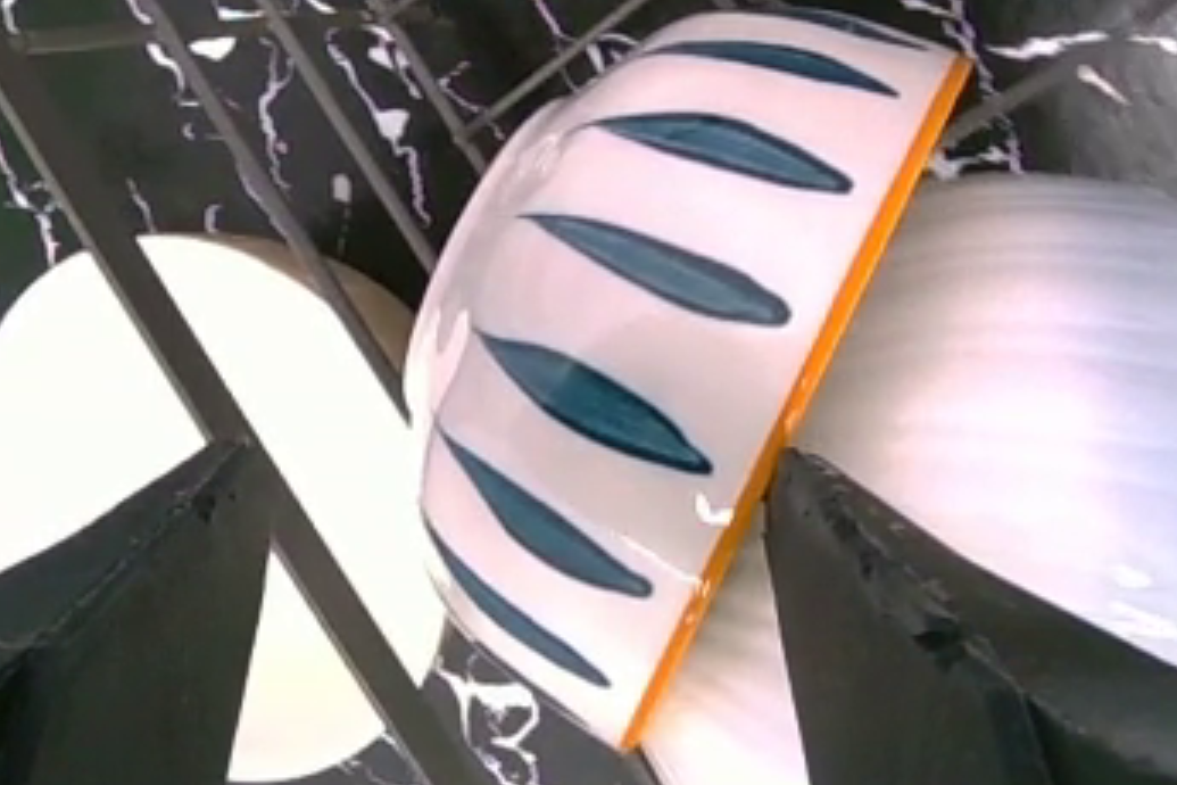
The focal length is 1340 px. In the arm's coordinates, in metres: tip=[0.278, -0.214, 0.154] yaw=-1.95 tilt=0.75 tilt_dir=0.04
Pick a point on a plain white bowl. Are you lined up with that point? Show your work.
Plain white bowl: at (1045, 404)
Going straight down, the gripper lands at: (532, 458)
Offset right in the picture ≈ 0.055 m
Offset up in the picture ≈ 0.010 m
Picture right, in the arm's axes = (cos(yaw), sin(yaw)) = (cos(-1.95), sin(-1.95)) = (-0.370, -0.929)
Picture up, in the arm's axes = (-sin(yaw), cos(yaw)) = (0.929, -0.370)
Move = offset right × picture right + offset up × picture up = 0.055 × (-0.370, -0.929) + 0.010 × (0.929, -0.370) = (-0.011, -0.055) m
Target = tip + move = (0.278, -0.214) + (-0.011, -0.055) = (0.267, -0.269) m
Distance to move = √((-0.011)² + (-0.055)²) = 0.056 m
Lined up (within 0.02 m)? 0.056 ≥ 0.02, so no
